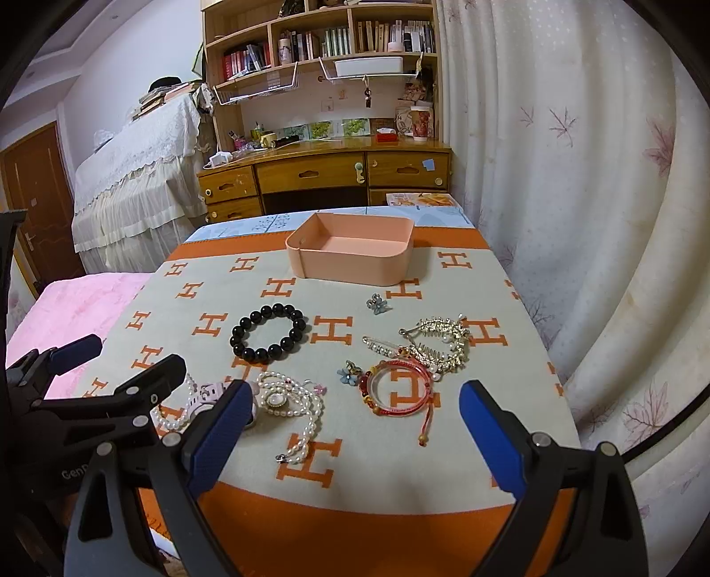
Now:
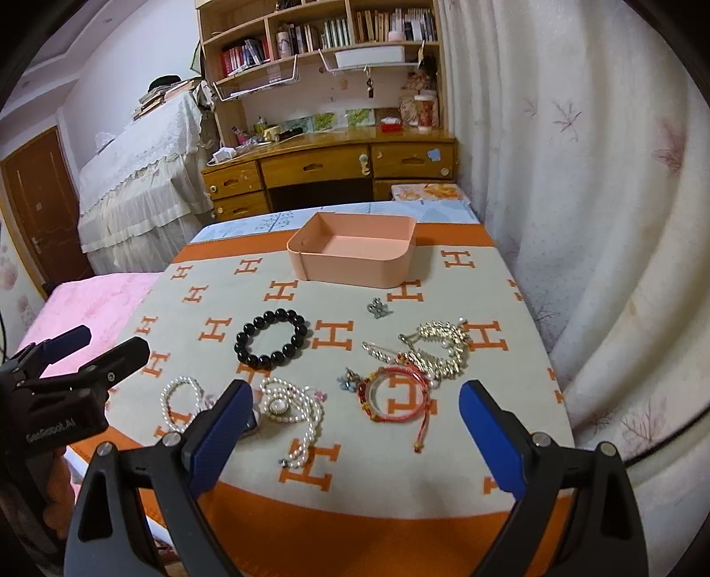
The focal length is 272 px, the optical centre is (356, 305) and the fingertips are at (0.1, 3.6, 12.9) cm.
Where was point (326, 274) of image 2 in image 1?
[325, 271]
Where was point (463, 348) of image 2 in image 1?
[464, 342]
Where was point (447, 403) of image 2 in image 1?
[449, 396]
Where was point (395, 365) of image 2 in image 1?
[396, 358]
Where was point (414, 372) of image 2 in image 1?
[416, 365]
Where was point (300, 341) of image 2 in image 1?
[298, 335]
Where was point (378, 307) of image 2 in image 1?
[378, 303]
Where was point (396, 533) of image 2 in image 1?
[400, 530]
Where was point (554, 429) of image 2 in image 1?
[555, 425]
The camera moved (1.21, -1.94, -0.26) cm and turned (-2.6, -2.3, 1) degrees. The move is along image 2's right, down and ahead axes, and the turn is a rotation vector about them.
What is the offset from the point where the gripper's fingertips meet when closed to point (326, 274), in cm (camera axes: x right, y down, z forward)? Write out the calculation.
Match in image 1: (325, 271)
Lens distortion: small
With the camera's turn undone = (325, 271) rotated by (2.6, 2.3, -1) degrees = (335, 259)
Disparity in y = 259 - 274 = -15 px
Pixels from centre = 259 - 305 = -46 px
Depth = (focal length * move down - pixels from centre * move ahead) / disparity = (272 * (-1.94) - (-46) * (-0.26)) / (-15) = (-527.68 - 11.96) / (-15) = -539.64 / (-15) = 36.0 cm
Right of the camera = (x - centre x) * depth / focal length = (326 - 356) * 36.0 / 272 = -4.0 cm
Down from the camera = (y - centre y) * depth / focal length = (274 - 305) * 36.0 / 272 = -4.1 cm
From the fingertips = (right, down, depth) - fingertips = (-4.0, -4.1, 36.0) - (0.1, 3.6, 12.9) = (-4.1, -7.7, 23.1) cm
Is that point where the fingertips would close? no
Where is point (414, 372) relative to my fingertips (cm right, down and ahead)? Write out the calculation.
Match in image 1: (416, 365)
Lens distortion: small
With the camera's turn undone = (416, 365) rotated by (2.6, 2.3, -1) degrees = (428, 352)
Disparity in y = 352 - 372 = -20 px
Pixels from centre = 352 - 305 = 47 px
Depth = (focal length * move down - pixels from centre * move ahead) / disparity = (272 * (-1.94) - 47 * (-0.26)) / (-20) = (-527.68 - (-12.22)) / (-20) = -515.46 / (-20) = 25.8 cm
Right of the camera: about 5.8 cm
Down from the camera: about 6.5 cm
From the fingertips = (right, down, depth) - fingertips = (5.8, 6.5, 25.8) - (0.1, 3.6, 12.9) = (5.7, 2.9, 12.9) cm
Is that point where the fingertips would close? no
